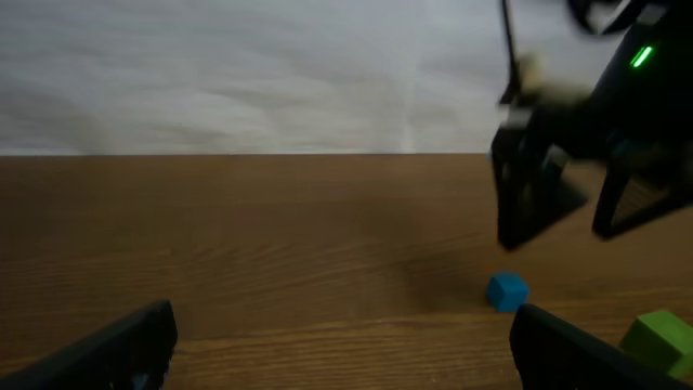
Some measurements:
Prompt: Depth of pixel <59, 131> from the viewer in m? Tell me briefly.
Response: Roughly 0.551 m.

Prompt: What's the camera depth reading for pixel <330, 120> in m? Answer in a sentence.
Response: Its depth is about 0.625 m.

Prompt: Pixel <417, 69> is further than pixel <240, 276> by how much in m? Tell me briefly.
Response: 0.246 m, approximately.

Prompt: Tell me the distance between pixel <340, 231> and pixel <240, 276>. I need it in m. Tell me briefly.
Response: Around 0.136 m.

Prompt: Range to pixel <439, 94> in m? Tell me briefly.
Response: 0.635 m.

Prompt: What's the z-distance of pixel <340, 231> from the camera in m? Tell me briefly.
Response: 0.440 m or so.

